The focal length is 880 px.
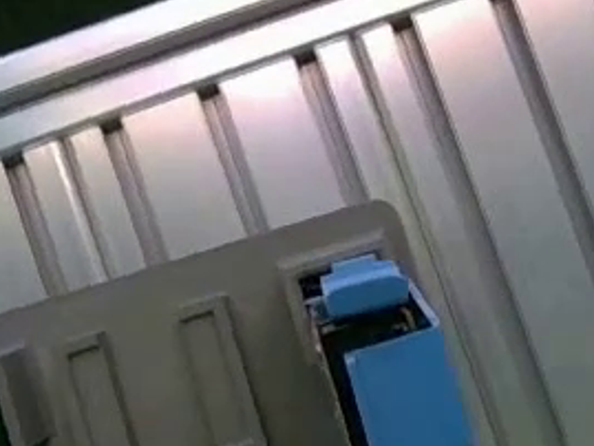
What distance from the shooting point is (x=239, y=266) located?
0.328 metres

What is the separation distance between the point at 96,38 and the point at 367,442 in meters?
0.220

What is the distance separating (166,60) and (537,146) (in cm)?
14.7

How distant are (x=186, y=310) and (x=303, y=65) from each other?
0.105m

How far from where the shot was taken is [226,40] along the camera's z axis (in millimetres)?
338

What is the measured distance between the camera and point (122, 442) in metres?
0.320

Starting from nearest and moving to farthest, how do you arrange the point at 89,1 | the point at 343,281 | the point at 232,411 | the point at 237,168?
the point at 343,281 → the point at 232,411 → the point at 237,168 → the point at 89,1

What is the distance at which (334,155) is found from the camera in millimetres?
338

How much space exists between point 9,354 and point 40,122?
8.9 cm

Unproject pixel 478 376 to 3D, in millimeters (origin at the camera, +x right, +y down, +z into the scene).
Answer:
(69, 58, 332)

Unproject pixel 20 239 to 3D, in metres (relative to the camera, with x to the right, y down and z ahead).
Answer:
(-0.105, 0.006, 0.338)

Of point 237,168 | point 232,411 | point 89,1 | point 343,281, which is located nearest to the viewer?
point 343,281

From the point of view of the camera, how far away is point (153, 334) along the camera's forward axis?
32.7 centimetres

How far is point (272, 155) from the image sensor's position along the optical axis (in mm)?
336

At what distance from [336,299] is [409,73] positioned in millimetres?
185

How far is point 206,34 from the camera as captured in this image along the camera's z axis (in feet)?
1.127

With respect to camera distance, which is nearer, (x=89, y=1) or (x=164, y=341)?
(x=164, y=341)

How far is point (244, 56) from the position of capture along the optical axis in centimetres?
33.8

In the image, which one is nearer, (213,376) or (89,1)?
(213,376)

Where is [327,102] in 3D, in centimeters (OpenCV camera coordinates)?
(1.2, -4.7, 34.0)

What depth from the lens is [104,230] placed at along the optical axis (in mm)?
337

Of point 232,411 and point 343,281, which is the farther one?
point 232,411

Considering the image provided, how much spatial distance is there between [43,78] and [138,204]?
6.1 centimetres
